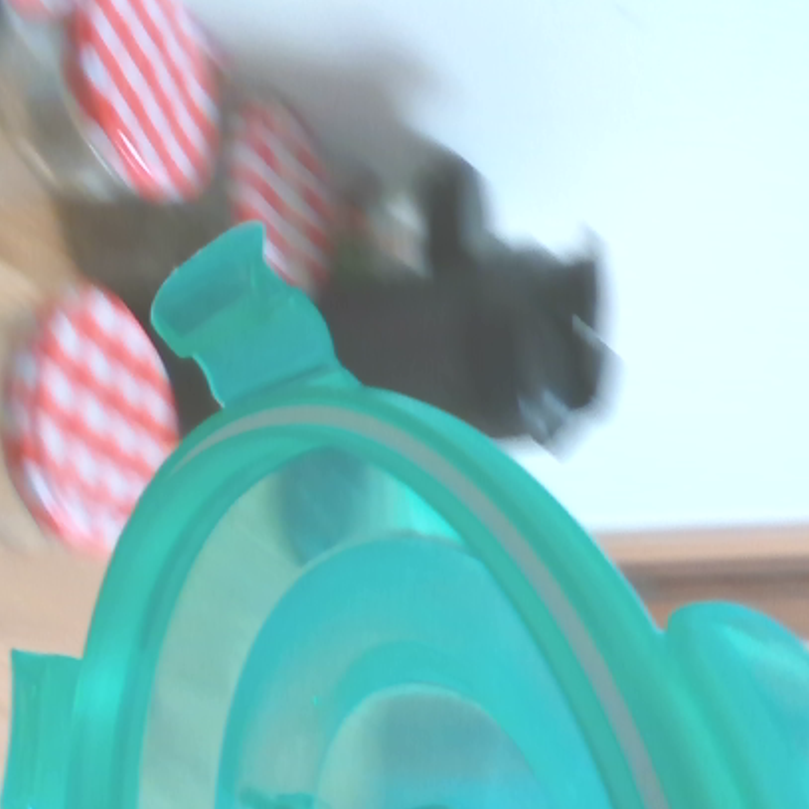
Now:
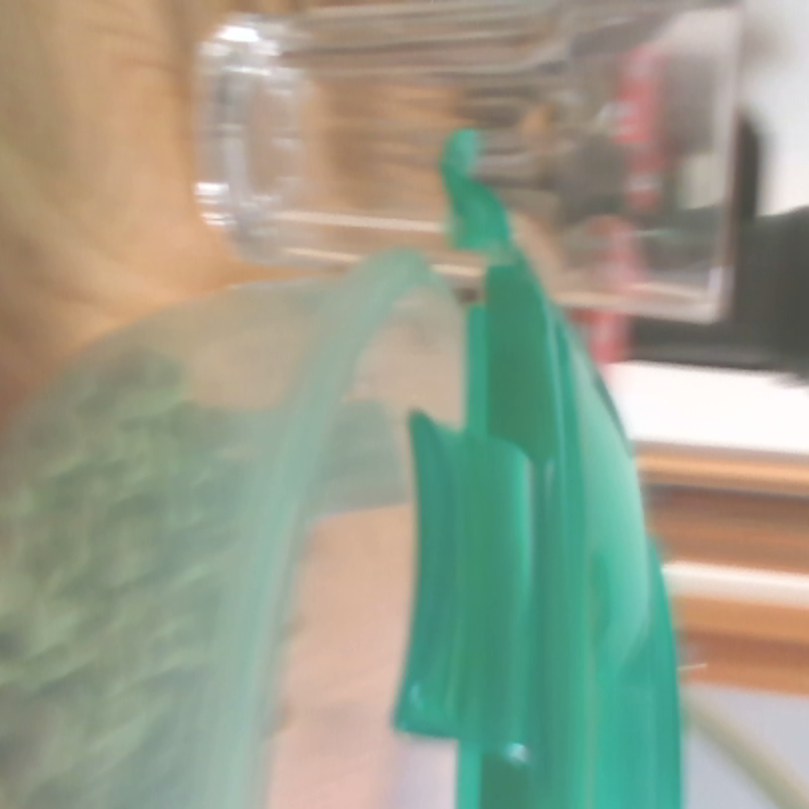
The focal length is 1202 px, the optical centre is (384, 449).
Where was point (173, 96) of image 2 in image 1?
out of view
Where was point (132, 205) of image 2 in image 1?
out of view
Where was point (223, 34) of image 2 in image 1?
out of view
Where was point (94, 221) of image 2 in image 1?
out of view
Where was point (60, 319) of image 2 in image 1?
out of view
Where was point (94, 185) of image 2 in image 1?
out of view
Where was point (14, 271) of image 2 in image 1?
out of view
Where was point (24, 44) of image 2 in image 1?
out of view
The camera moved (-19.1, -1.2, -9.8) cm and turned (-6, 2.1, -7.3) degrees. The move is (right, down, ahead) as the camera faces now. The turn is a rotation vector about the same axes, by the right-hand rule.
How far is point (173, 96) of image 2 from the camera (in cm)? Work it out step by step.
Same point in image 1: out of view, so can't triangulate
Depth by eye ≈ 31.9 cm
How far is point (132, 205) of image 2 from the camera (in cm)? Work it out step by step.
Same point in image 1: out of view, so can't triangulate
Depth by eye ≈ 30.1 cm
